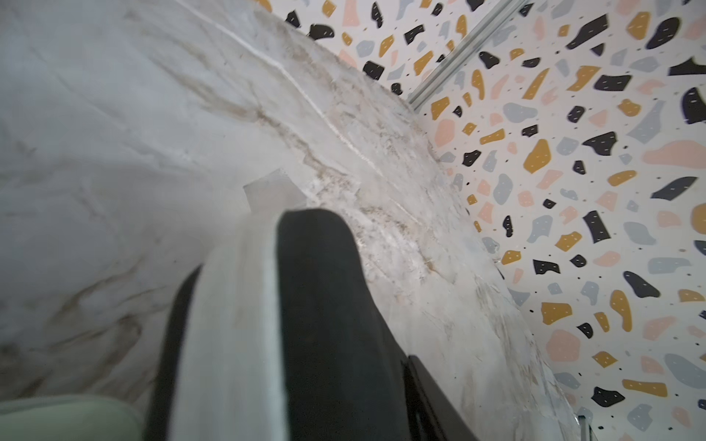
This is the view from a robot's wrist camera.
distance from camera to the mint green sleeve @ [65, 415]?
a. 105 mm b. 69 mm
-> b
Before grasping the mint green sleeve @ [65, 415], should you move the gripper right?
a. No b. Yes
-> a
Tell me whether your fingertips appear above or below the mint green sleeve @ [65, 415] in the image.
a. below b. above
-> b
